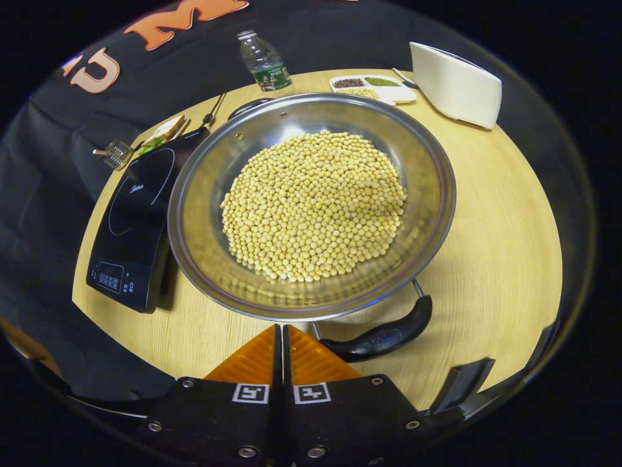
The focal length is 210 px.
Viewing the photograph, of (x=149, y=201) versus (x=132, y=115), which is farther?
(x=132, y=115)

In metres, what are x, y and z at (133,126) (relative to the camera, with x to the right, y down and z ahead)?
(-0.748, -0.560, 0.533)

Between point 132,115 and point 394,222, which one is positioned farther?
point 132,115

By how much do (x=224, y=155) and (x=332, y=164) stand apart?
0.451ft

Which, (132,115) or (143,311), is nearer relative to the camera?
(143,311)

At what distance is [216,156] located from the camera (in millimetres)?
227

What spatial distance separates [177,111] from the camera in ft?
1.91

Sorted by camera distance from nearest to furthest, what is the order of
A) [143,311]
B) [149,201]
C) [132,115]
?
[143,311], [149,201], [132,115]

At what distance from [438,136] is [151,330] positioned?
1.749 feet

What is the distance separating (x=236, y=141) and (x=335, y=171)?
0.14 meters

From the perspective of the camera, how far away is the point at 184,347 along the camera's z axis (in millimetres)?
184

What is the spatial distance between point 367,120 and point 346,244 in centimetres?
17.6

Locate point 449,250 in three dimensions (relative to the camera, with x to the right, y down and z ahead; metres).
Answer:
(0.144, 0.018, 0.178)

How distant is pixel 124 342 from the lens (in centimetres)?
18.6

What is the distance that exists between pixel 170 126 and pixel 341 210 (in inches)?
18.88

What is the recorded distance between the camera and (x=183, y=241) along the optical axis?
0.592ft

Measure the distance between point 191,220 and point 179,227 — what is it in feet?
0.06

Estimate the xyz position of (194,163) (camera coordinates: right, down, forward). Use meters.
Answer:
(-0.139, -0.099, 0.209)

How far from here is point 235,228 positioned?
0.22 m

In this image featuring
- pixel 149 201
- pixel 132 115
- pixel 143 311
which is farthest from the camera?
pixel 132 115

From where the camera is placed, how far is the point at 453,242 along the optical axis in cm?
18.0

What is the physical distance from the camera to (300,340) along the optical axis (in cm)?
11.0

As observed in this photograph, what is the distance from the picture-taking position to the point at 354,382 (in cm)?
6.3
